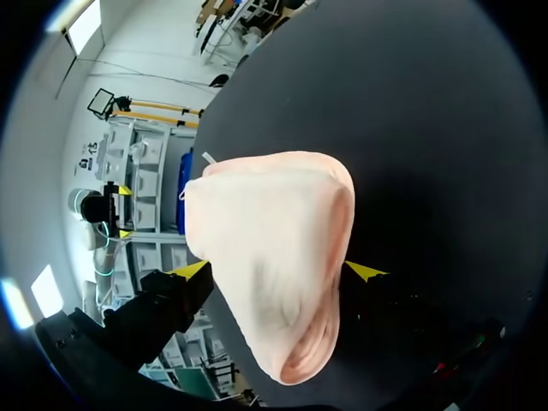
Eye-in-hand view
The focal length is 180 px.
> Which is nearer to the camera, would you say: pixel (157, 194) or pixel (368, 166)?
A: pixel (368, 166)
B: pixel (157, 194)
A
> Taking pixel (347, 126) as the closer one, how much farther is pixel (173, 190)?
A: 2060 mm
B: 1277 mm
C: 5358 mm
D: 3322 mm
A
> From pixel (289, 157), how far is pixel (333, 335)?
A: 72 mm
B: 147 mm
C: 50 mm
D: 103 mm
B
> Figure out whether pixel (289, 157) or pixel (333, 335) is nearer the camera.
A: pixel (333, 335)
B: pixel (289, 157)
A
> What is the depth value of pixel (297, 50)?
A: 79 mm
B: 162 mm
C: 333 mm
B
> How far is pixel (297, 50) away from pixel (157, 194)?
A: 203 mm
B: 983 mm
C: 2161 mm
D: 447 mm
C
